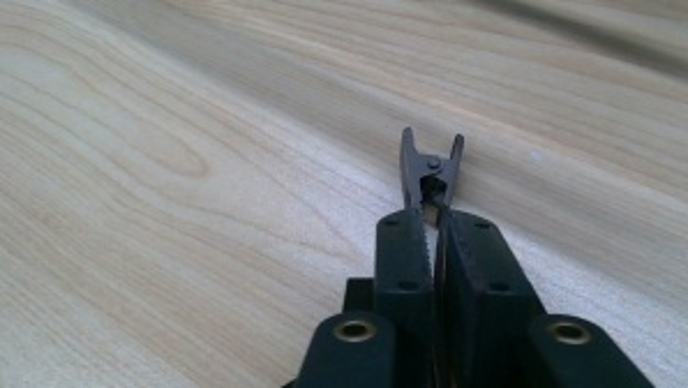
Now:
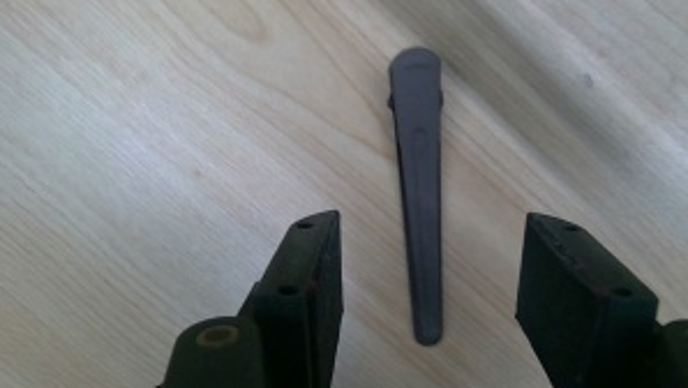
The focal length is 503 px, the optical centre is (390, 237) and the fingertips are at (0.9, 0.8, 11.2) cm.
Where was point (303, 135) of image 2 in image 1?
[244, 250]
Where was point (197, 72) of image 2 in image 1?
[134, 211]
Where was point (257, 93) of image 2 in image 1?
[195, 220]
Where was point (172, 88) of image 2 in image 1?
[105, 229]
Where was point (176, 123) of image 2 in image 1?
[102, 260]
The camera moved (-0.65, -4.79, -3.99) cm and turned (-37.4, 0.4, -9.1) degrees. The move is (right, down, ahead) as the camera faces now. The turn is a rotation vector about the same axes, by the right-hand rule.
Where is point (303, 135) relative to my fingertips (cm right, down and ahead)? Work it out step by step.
Same point in image 1: (244, 250)
Lens distortion: small
With the camera's turn undone = (244, 250) rotated by (37.4, -0.4, 9.1) degrees = (233, -160)
Parallax in y = -160 - 135 = -295 px
Pixels from centre = -160 - 237 = -397 px
Depth = (focal length × move down - pixels from centre × move ahead) / parallax = (503 × (-4.79) - (-397) × (-3.99)) / (-295) = (-2409.37 - 1584.03) / (-295) = -3993.4 / (-295) = 13.5 cm
Right of the camera = (x - centre x) × depth / focal length = (303 - 390) × 13.5 / 503 = -2.3 cm
Down from the camera = (y - centre y) × depth / focal length = (135 - 237) × 13.5 / 503 = -2.7 cm
Offset = (right, down, depth) - fingertips = (-2.3, -2.7, 13.5) - (0.9, 0.8, 11.2) = (-3.2, -3.5, 2.3) cm
Between the fingers? no
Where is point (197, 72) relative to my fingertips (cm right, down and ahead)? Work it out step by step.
Same point in image 1: (134, 211)
Lens distortion: small
With the camera's turn undone = (134, 211) rotated by (37.4, -0.4, 9.1) degrees = (81, -255)
Parallax in y = -255 - 72 = -327 px
Pixels from centre = -255 - 237 = -492 px
Depth = (focal length × move down - pixels from centre × move ahead) / parallax = (503 × (-4.79) - (-492) × (-3.99)) / (-327) = (-2409.37 - 1963.08) / (-327) = -4372.45 / (-327) = 13.4 cm
Right of the camera = (x - centre x) × depth / focal length = (197 - 390) × 13.4 / 503 = -5.1 cm
Down from the camera = (y - centre y) × depth / focal length = (72 - 237) × 13.4 / 503 = -4.4 cm
Offset = (right, down, depth) - fingertips = (-5.1, -4.4, 13.4) - (0.9, 0.8, 11.2) = (-6.0, -5.2, 2.2) cm
Between the fingers? no
